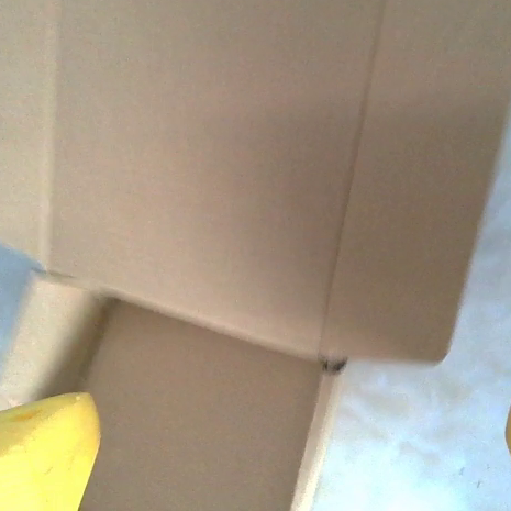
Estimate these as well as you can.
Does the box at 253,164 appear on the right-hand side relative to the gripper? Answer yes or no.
no
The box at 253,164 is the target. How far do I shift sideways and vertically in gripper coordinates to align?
It's 18 mm to the left and 31 mm up in the gripper's frame.
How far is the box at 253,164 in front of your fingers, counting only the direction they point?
Looks like 93 mm.
